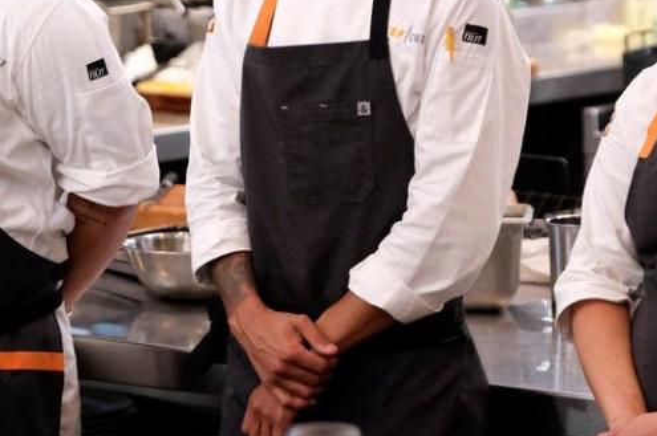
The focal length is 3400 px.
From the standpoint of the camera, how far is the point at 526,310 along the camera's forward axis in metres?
5.89

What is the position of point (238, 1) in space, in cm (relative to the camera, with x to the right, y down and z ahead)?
(-13, -32, 506)

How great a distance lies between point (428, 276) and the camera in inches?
187

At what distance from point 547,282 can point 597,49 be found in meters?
4.44

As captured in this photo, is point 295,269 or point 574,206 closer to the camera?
point 295,269

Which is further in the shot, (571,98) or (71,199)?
(571,98)

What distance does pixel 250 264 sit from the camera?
501 centimetres

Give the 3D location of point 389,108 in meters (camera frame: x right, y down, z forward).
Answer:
(0.09, -0.16, 4.81)

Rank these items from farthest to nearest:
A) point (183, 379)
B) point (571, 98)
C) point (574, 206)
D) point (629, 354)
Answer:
point (571, 98) → point (574, 206) → point (183, 379) → point (629, 354)

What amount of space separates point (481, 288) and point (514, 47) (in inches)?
38.0

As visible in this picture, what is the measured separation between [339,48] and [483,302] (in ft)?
3.53

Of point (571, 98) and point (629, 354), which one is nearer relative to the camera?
point (629, 354)

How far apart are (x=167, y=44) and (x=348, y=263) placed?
3888 mm

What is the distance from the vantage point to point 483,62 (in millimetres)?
4797

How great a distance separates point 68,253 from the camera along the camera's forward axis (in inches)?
206

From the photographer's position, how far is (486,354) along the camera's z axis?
5404mm

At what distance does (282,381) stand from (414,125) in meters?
0.41

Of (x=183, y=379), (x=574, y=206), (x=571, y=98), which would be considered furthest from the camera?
(x=571, y=98)

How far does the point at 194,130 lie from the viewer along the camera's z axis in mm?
5162

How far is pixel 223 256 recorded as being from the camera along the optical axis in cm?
501

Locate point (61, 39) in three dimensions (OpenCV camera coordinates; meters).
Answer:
(-0.39, -0.27, 5.02)

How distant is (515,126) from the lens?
16.1ft

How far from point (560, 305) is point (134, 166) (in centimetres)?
83
